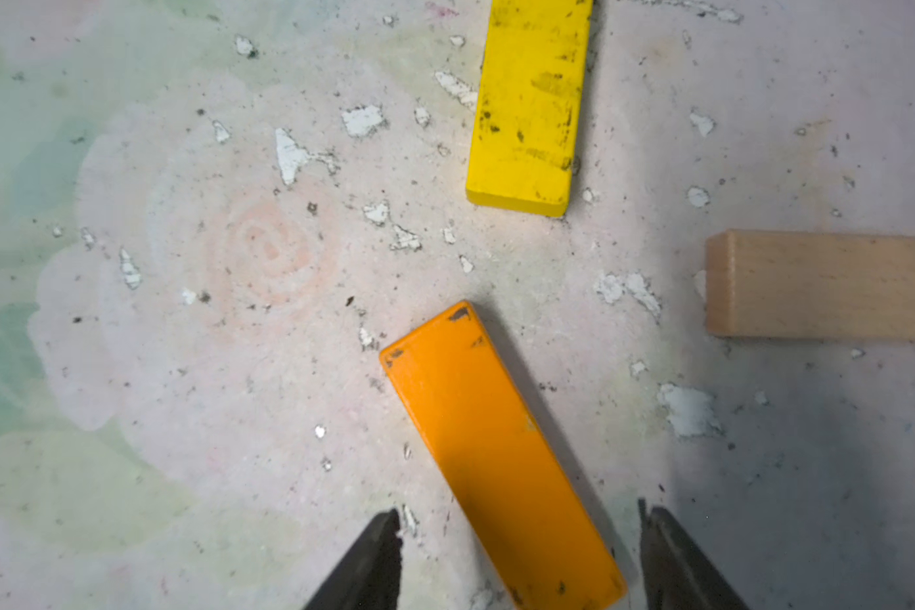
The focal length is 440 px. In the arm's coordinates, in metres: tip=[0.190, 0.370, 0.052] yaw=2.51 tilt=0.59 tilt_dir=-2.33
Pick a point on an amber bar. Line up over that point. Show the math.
Amber bar: pixel (486, 456)
Where the gripper would land: (503, 489)
Error right in the image ≈ -0.005 m
Error up in the image ≈ 0.009 m
Image right, in the arm's axes = (cos(yaw), sin(yaw)) = (cos(2.51), sin(2.51)) = (-0.807, 0.590)
Image up, in the arm's axes = (-sin(yaw), cos(yaw)) = (-0.590, -0.807)
Move = error right × image right + error up × image up = -0.005 × (-0.807, 0.590) + 0.009 × (-0.590, -0.807) = (-0.001, -0.010) m
New position = tip + move = (0.190, 0.370) + (-0.001, -0.010) = (0.189, 0.360) m
Distance to move = √((-0.001)² + (-0.010)²) = 0.010 m
Lined up before moving (within 0.02 m)? 0.010 < 0.02, so yes
